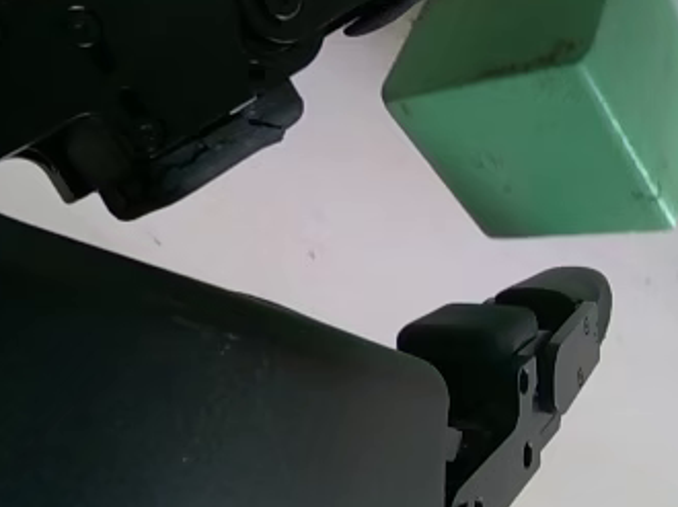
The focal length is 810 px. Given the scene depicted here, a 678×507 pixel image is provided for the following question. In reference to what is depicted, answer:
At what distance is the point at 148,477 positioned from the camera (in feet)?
0.215

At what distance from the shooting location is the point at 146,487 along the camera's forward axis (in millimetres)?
66

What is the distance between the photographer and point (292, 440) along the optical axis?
0.077m

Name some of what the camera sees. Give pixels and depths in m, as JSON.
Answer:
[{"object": "green block", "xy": [547, 76], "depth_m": 0.143}]

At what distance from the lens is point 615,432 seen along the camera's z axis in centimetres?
37.5

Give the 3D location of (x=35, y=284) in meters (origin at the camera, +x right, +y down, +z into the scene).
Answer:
(-0.022, 0.002, 0.060)

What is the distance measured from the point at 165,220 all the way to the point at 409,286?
12.2cm

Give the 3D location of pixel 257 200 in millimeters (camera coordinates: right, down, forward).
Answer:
(-33, -22, 330)

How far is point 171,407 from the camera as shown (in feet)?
0.218

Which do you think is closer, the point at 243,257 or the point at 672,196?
the point at 672,196

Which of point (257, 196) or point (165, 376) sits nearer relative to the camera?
point (165, 376)

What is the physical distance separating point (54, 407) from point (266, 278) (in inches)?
13.08

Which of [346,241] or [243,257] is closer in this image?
[346,241]

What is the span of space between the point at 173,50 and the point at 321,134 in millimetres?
189

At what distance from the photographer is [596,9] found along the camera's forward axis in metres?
0.144

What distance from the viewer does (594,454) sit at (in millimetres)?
404

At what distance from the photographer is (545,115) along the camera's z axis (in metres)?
0.151
